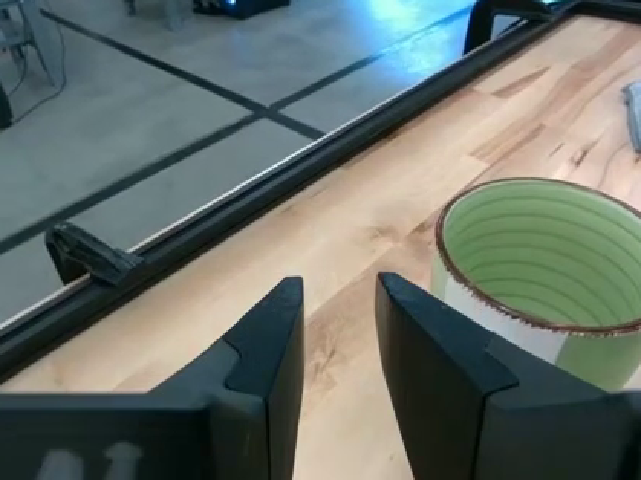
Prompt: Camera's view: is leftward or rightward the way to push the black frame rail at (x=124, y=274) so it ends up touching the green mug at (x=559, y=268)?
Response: Rightward

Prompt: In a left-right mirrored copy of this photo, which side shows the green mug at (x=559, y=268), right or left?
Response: Left

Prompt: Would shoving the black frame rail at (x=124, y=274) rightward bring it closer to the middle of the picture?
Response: Yes

